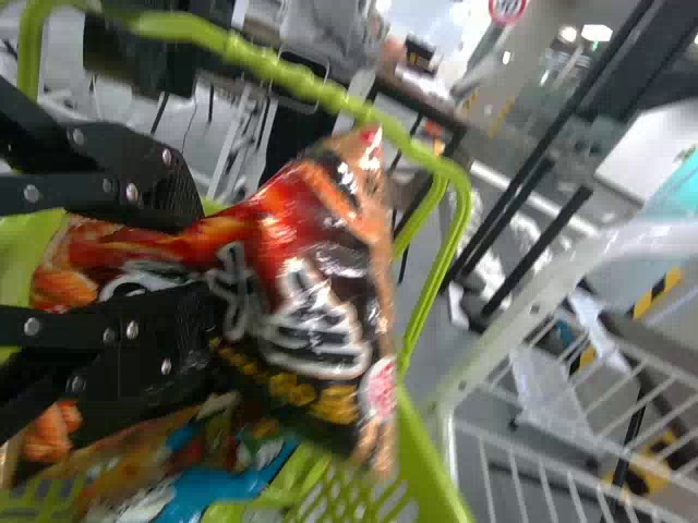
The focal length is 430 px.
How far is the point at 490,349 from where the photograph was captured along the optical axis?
0.27 meters

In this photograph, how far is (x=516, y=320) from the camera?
0.26 m

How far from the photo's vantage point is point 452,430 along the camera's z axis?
293mm

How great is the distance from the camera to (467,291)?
253.3 centimetres

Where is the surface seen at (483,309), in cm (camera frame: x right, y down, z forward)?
(71.6, 28.3, 237.1)

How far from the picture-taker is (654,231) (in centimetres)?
22.7

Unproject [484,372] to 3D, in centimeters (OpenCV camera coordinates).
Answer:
(8.6, 7.5, 28.3)

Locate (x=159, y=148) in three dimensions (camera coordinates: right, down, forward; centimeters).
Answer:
(-6.6, -3.8, 14.6)

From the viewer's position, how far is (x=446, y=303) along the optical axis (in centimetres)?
235.3

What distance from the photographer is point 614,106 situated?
1718 mm

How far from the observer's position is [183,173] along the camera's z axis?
0.522 ft

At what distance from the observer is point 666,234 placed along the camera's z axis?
8.81 inches
